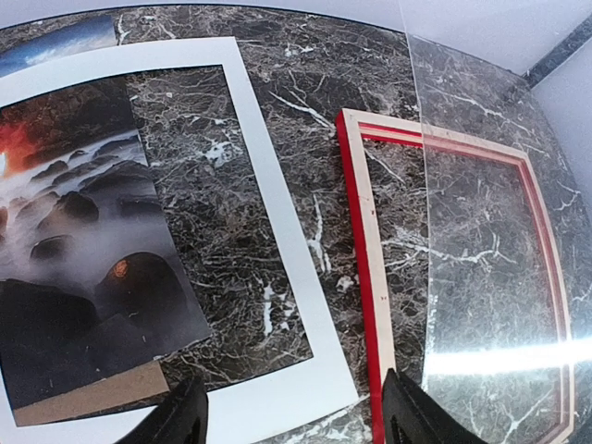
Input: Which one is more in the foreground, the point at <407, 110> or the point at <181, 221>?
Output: the point at <181, 221>
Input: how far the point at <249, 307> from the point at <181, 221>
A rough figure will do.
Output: 9 centimetres
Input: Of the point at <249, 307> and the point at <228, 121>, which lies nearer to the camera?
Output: the point at <249, 307>
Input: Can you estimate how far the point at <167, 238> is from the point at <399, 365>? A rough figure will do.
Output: 23 centimetres
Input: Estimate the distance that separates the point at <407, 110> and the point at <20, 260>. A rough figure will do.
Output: 44 centimetres
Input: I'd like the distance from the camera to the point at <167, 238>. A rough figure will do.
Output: 24 centimetres
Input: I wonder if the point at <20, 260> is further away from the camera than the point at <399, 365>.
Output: nope
